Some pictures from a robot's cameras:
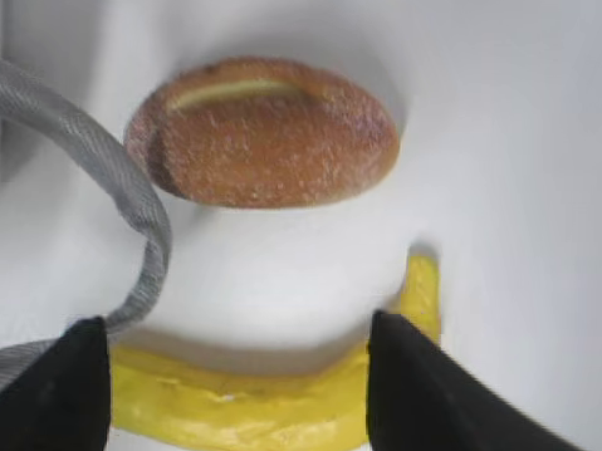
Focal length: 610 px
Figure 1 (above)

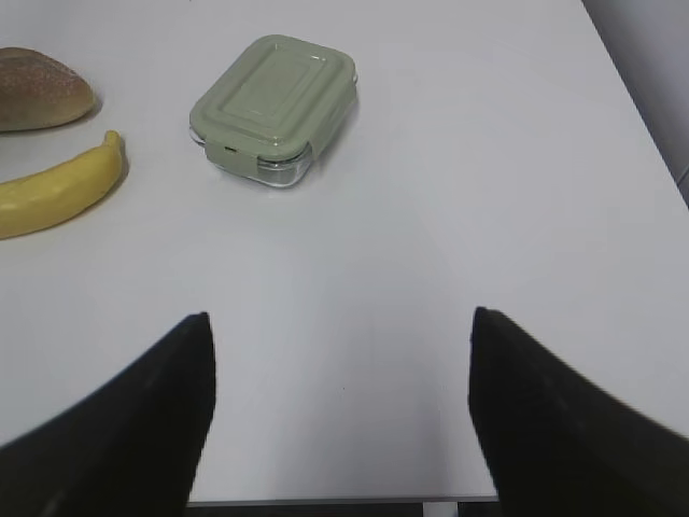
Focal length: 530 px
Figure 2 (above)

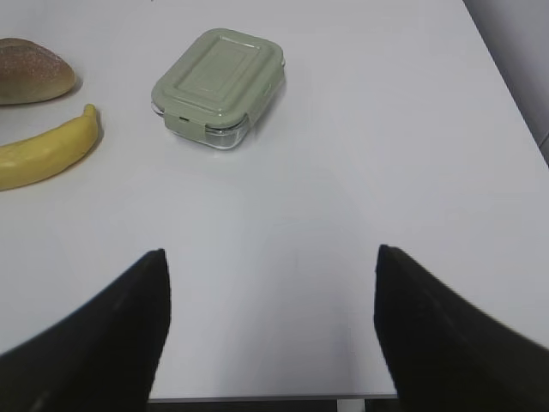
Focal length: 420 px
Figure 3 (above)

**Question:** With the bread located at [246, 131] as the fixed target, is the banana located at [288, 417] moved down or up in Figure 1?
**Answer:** Up

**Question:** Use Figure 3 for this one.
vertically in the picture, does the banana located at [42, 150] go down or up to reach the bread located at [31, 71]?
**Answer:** Up

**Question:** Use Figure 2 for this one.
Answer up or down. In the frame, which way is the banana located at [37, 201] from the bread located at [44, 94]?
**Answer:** Down

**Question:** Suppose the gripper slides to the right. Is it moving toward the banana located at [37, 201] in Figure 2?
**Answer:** No

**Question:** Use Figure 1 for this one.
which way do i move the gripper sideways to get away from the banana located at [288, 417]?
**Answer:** Left

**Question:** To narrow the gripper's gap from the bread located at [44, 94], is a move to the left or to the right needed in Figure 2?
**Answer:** Left

